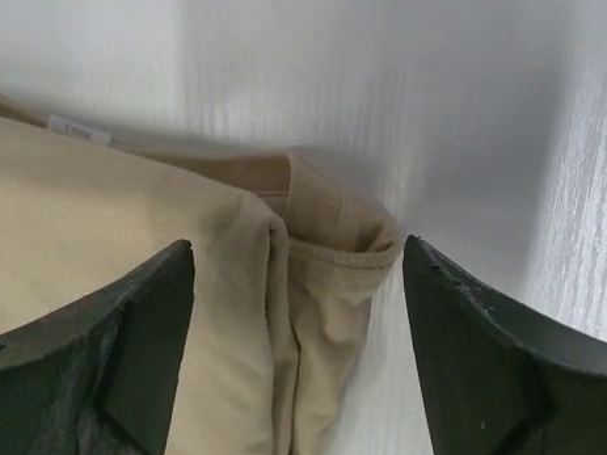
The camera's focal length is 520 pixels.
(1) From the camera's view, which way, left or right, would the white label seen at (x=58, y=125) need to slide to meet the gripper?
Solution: right
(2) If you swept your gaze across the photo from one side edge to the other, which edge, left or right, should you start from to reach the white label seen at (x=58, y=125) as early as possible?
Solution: left
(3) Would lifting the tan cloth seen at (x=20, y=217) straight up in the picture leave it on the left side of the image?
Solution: yes
